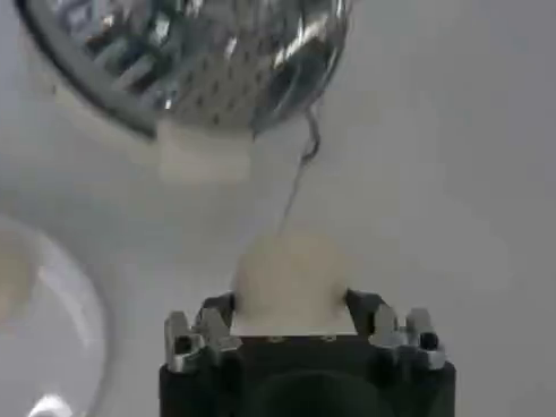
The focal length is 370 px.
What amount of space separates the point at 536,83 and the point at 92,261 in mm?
978

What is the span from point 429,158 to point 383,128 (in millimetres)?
126

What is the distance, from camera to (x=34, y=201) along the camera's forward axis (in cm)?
40.7

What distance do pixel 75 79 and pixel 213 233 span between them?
10.85 inches

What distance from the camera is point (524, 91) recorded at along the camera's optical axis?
84.1cm

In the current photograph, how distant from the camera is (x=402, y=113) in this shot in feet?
2.343

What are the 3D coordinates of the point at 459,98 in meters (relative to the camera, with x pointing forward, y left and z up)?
(0.772, -0.378, 0.230)

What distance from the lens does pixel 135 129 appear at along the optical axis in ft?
1.065

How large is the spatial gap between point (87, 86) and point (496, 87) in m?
0.834

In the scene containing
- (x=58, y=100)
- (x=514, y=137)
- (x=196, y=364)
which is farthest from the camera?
(x=514, y=137)

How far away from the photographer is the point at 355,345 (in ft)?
0.430

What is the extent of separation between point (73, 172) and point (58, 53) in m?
0.178

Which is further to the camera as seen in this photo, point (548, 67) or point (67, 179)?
point (548, 67)

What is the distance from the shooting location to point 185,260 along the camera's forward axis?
499 mm

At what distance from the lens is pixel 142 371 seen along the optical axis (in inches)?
18.09

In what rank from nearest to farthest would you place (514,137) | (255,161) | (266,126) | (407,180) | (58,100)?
1. (266,126)
2. (58,100)
3. (255,161)
4. (407,180)
5. (514,137)

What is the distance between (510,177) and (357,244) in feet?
1.442

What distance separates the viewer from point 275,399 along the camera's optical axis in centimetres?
10.4

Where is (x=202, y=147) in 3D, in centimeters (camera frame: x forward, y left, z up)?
(30.6, 6.3, 5.0)

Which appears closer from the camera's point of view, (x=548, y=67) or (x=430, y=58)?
(x=430, y=58)

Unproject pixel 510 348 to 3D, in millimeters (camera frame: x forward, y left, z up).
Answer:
(846, -538, -324)

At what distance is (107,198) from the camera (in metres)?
0.449

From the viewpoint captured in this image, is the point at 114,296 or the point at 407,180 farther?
the point at 407,180
